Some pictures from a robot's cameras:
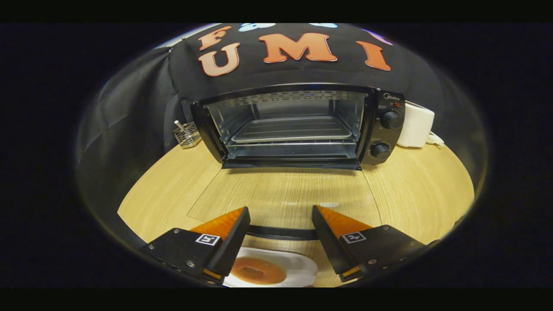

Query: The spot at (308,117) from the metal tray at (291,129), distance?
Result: 9.0 cm
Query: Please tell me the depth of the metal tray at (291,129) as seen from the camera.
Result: 29.3 cm
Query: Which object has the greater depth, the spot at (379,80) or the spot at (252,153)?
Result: the spot at (379,80)
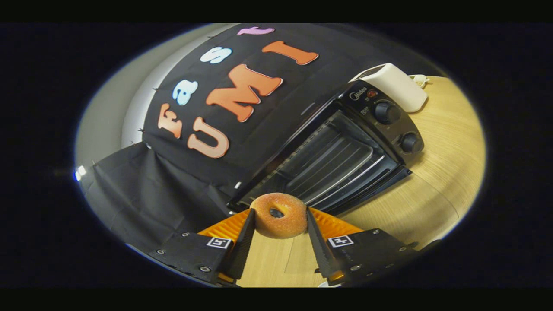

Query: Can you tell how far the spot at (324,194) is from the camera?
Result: 24.2 cm
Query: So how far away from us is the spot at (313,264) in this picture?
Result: 17.1 cm
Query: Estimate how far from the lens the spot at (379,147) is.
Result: 16.5 cm
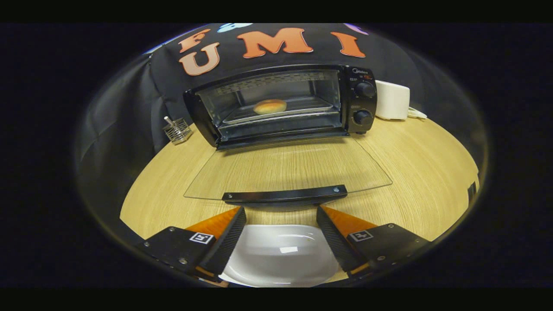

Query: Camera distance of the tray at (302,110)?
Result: 26.0 cm
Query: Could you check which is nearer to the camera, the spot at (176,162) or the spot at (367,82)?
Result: the spot at (367,82)
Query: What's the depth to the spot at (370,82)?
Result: 17.6 cm
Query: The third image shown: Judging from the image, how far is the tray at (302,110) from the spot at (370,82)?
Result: 15.3 cm
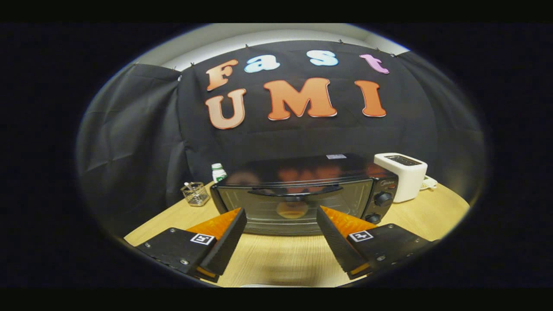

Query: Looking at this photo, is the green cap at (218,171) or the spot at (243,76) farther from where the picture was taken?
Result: the spot at (243,76)
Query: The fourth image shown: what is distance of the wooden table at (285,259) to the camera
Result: 22.0 cm
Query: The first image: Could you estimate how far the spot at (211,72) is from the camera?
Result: 58.1 cm
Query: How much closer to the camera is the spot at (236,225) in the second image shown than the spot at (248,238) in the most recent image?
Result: 19.0 cm
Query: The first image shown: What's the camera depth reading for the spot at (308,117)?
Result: 34.8 cm
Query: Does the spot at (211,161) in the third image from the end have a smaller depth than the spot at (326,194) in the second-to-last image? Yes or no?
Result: no
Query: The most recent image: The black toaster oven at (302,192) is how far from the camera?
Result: 22.4 cm
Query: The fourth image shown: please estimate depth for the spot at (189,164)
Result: 88.3 cm
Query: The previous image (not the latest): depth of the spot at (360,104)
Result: 20.8 cm
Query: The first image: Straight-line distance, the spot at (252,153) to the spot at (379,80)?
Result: 73.6 cm
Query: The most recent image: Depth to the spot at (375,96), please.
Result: 56.9 cm
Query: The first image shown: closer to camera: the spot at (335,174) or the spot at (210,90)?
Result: the spot at (335,174)
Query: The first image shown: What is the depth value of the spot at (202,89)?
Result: 67.1 cm
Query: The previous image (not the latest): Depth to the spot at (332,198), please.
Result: 14.8 cm
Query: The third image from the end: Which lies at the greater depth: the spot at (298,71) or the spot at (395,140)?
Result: the spot at (298,71)
